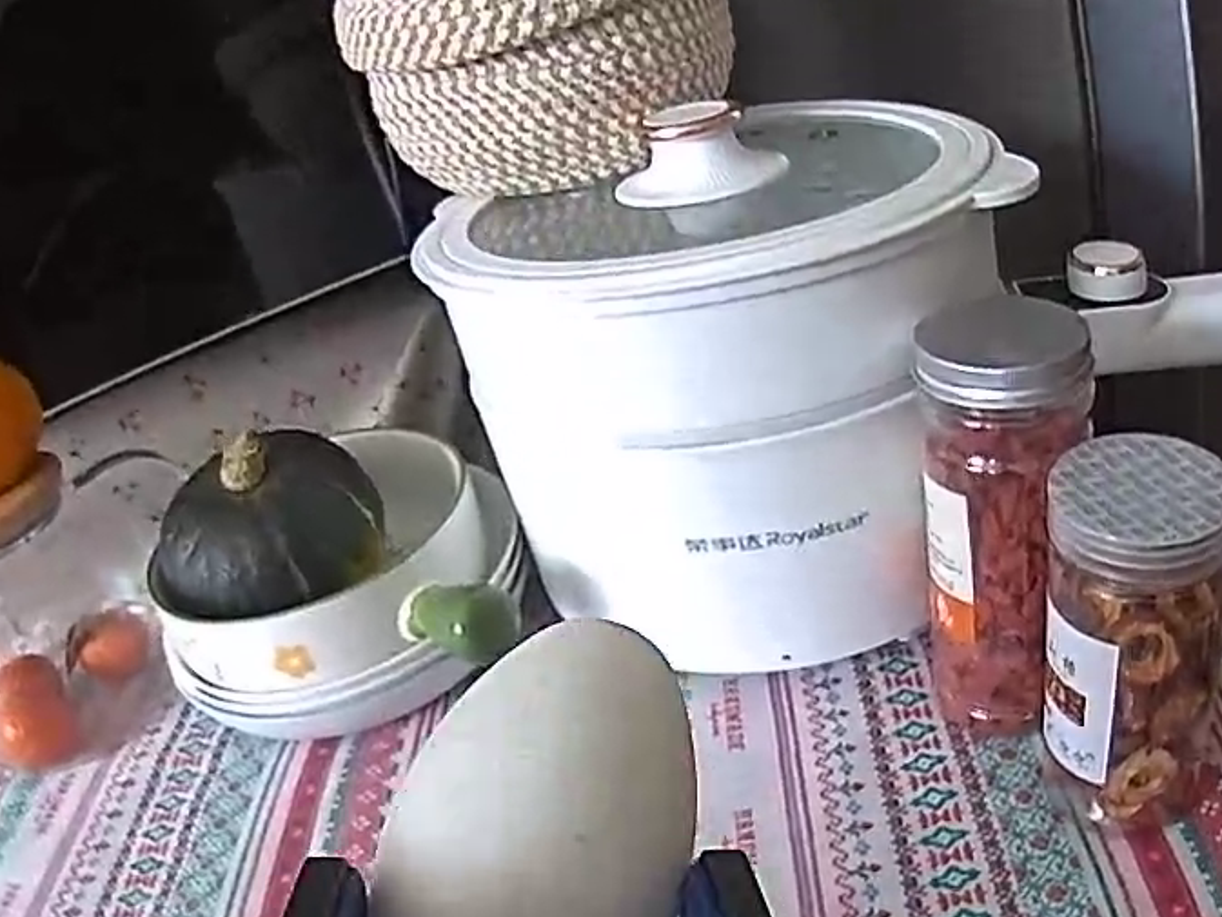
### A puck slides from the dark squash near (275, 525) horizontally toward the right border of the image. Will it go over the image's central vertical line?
yes

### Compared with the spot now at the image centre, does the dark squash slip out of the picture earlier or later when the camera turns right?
earlier

